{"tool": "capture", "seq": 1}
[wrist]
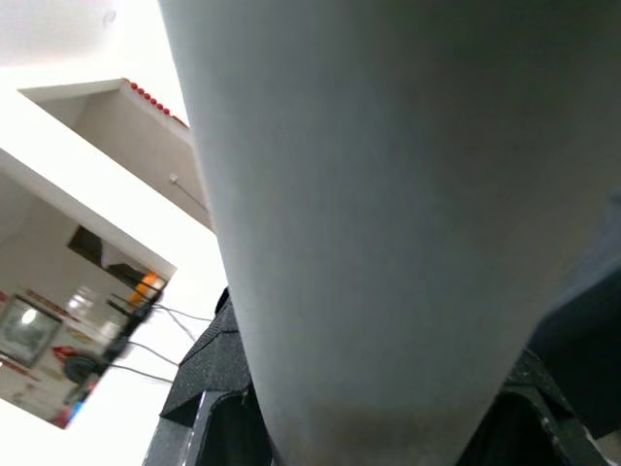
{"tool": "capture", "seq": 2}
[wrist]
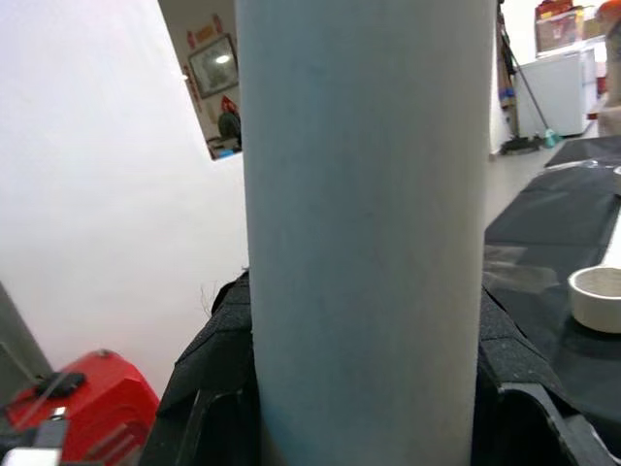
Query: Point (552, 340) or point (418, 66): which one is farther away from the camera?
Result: point (552, 340)
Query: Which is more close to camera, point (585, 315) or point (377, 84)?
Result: point (377, 84)
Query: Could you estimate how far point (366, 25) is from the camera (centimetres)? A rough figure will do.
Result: 7
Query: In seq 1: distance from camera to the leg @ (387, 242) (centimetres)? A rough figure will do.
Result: 6
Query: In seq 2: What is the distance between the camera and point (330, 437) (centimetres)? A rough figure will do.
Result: 6
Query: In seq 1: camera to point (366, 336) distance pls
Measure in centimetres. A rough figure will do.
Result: 6
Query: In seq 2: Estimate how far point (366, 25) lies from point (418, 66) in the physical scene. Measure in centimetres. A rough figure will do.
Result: 1
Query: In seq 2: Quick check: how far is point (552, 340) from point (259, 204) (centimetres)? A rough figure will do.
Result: 48
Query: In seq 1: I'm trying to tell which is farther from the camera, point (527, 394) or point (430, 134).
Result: point (527, 394)
